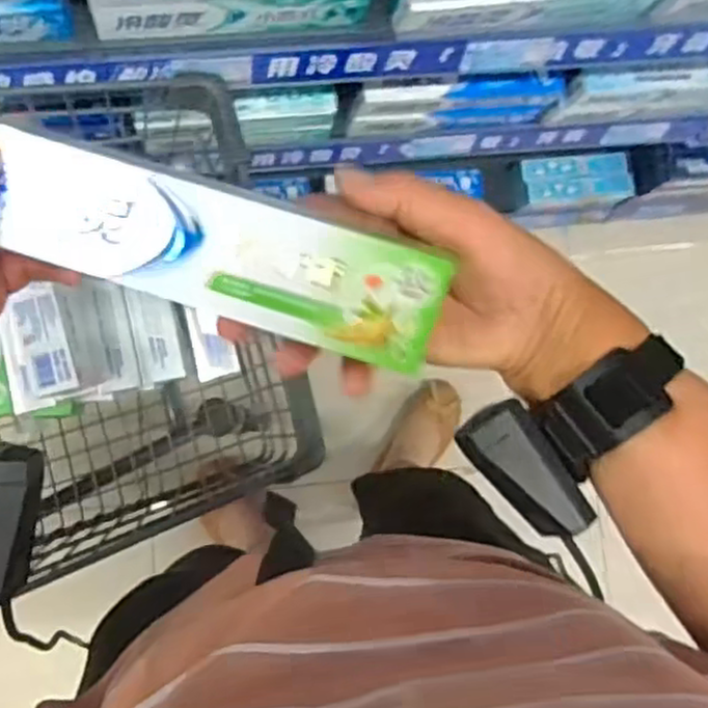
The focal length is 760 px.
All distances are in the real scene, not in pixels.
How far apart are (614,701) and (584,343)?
16.8cm

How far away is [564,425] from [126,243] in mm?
221

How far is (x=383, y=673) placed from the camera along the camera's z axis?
0.933ft

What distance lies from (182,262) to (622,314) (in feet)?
0.687

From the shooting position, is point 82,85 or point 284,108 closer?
point 82,85

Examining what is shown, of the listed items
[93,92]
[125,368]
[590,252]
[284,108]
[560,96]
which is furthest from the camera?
[590,252]

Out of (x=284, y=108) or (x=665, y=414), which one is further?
(x=284, y=108)

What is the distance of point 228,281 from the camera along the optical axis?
328mm

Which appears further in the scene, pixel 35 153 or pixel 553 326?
pixel 553 326

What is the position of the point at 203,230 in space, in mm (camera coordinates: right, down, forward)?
(-65, -53, 321)

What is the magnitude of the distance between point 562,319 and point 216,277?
16.1 centimetres

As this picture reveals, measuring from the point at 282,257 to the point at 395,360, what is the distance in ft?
0.213

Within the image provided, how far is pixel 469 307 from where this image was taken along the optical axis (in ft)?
1.218

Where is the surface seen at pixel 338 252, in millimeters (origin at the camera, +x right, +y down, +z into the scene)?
(-7, -42, 320)

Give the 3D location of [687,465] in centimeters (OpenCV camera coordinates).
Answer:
(14.4, 4.9, 34.7)

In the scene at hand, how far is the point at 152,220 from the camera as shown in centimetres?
31.9

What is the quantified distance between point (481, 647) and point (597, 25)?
0.605m

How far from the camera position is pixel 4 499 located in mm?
316

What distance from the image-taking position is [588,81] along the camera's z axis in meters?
0.888

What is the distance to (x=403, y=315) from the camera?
0.323 meters

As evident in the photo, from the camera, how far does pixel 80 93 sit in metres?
0.631

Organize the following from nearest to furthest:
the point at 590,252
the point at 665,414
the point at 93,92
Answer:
1. the point at 665,414
2. the point at 93,92
3. the point at 590,252

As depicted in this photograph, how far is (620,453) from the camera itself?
1.179ft
